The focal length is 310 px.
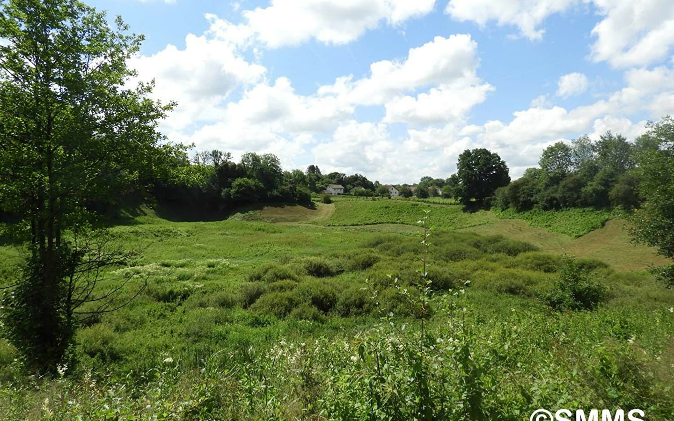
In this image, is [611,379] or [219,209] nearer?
[611,379]

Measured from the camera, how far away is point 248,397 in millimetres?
3732

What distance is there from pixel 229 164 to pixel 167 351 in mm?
60706

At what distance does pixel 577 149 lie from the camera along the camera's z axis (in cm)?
5238

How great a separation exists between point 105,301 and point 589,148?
6508 cm

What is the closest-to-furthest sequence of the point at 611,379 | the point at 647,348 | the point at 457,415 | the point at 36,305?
the point at 457,415 < the point at 611,379 < the point at 647,348 < the point at 36,305

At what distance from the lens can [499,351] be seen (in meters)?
4.63

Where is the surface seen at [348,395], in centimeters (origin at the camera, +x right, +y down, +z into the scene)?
(12, 197, 333)

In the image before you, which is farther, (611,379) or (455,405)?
(611,379)

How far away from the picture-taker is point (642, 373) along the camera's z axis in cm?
394

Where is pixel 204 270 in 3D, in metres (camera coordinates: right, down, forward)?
(-7.56, 3.43, 17.77)

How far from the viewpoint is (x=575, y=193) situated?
129 feet

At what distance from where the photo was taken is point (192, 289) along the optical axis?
14.0 metres

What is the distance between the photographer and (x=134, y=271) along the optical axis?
16.8 m

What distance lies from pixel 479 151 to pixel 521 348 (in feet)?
190

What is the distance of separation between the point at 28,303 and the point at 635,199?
45.3 metres

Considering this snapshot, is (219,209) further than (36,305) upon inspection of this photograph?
Yes

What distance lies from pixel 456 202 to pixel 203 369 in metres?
62.1

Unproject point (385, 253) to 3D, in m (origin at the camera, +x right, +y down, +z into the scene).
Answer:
(3.43, 3.03, 22.09)

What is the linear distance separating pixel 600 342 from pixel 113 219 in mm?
44706

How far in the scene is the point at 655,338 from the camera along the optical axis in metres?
5.87

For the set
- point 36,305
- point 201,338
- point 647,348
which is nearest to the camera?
point 647,348

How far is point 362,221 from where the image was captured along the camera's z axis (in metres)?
50.0
